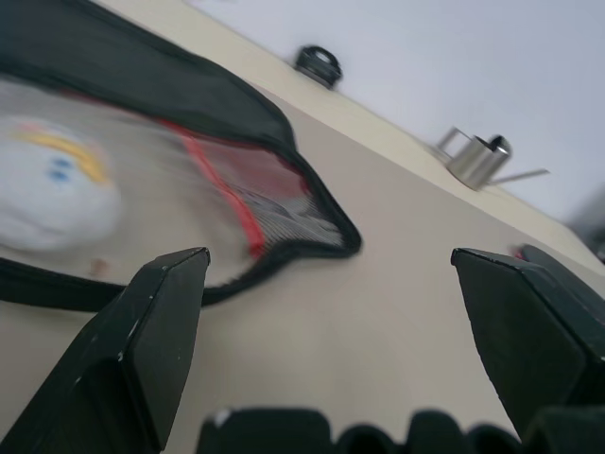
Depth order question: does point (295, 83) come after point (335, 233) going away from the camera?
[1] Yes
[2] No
[1]
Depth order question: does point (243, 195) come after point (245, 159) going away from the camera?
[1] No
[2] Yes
[1]
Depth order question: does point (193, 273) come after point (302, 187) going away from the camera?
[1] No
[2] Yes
[1]
